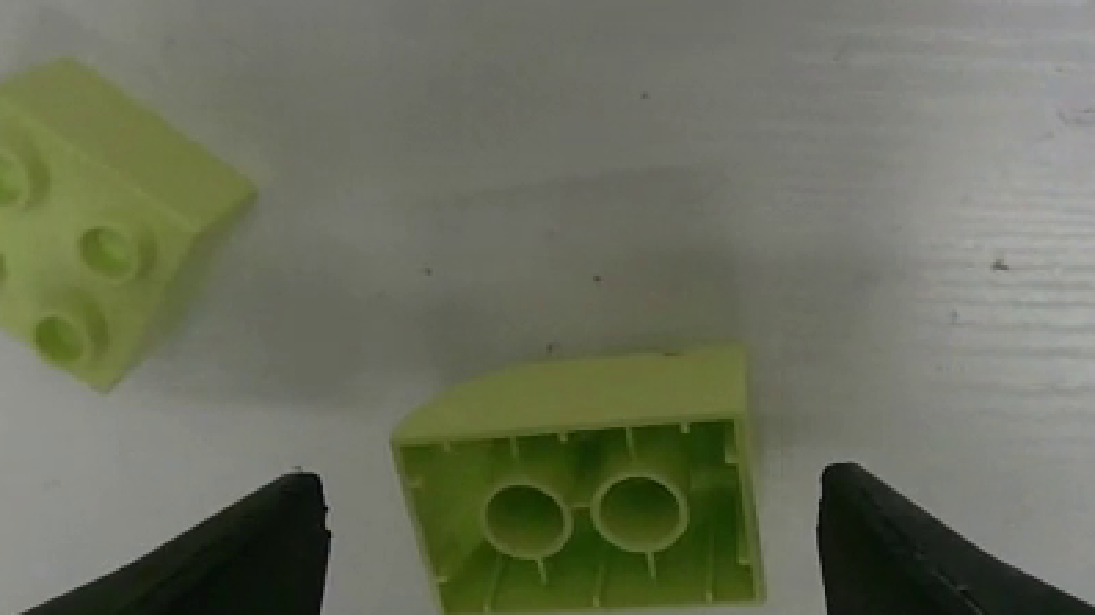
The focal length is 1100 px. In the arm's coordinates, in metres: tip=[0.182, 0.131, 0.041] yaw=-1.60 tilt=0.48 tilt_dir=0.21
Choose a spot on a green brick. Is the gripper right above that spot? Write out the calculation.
Green brick: at (564, 481)
Spot straight below the gripper: (571, 490)
Gap right in the image ≈ 0.000 m
Gap up in the image ≈ 0.004 m
Image right, in the arm's axes = (cos(yaw), sin(yaw)) = (cos(-1.60), sin(-1.60)) = (-0.029, -1.000)
Image up, in the arm's axes = (-sin(yaw), cos(yaw)) = (1.000, -0.029)
Move = gap right × image right + gap up × image up = 0.000 × (-0.029, -1.000) + 0.004 × (1.000, -0.029) = (0.004, 0.000) m
Goal = tip + move = (0.182, 0.131) + (0.004, 0.000) = (0.186, 0.131) m
Distance to move = √(0.004² + 0.000²) = 0.004 m
Lined up (within 0.02 m)? 0.004 < 0.02, so yes
